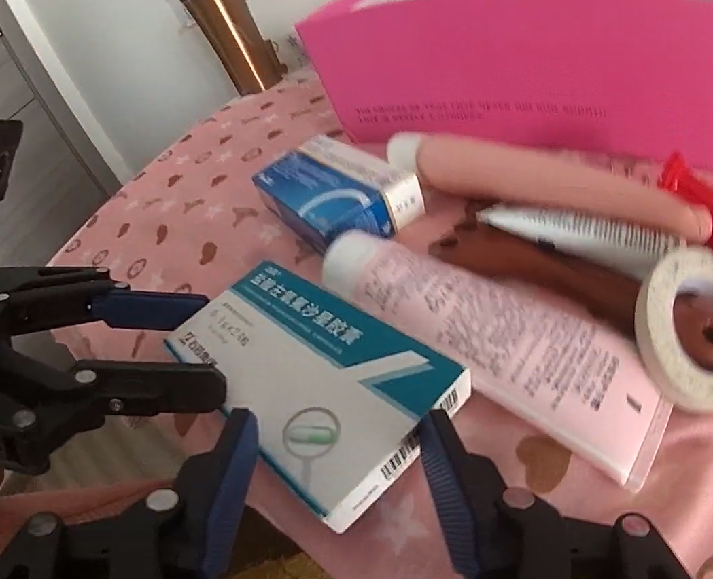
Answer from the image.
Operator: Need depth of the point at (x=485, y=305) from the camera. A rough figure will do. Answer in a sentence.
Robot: The estimated depth of the point at (x=485, y=305) from the camera is 14 centimetres.
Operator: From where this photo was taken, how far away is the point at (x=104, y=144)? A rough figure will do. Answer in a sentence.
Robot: Seen from the camera, the point at (x=104, y=144) lies at a depth of 122 centimetres.
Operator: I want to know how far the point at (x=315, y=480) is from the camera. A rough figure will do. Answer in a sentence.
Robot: By my estimate, the point at (x=315, y=480) is 11 centimetres from the camera.
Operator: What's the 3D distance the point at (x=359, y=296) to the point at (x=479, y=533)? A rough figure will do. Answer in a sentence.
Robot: The distance separating the point at (x=359, y=296) and the point at (x=479, y=533) is roughly 11 centimetres.
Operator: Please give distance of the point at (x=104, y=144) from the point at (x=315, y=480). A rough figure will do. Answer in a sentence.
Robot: The Euclidean distance from the point at (x=104, y=144) to the point at (x=315, y=480) measures 153 centimetres.
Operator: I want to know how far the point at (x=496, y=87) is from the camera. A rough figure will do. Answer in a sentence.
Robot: Measured from the camera, the point at (x=496, y=87) is 22 centimetres away.
